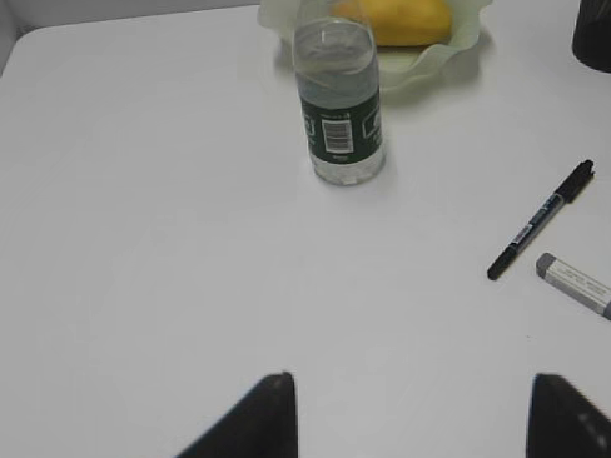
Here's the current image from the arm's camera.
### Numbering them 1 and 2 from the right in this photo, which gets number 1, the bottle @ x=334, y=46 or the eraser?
the eraser

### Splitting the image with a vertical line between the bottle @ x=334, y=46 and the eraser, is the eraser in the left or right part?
right

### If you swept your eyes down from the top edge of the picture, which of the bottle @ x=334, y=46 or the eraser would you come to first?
the bottle

